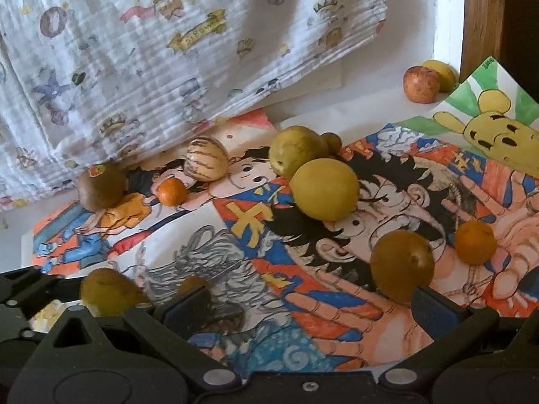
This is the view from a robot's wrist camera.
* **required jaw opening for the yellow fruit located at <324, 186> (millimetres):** 59
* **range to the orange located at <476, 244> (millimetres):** 223
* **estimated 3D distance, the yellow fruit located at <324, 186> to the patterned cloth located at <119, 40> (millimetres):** 270
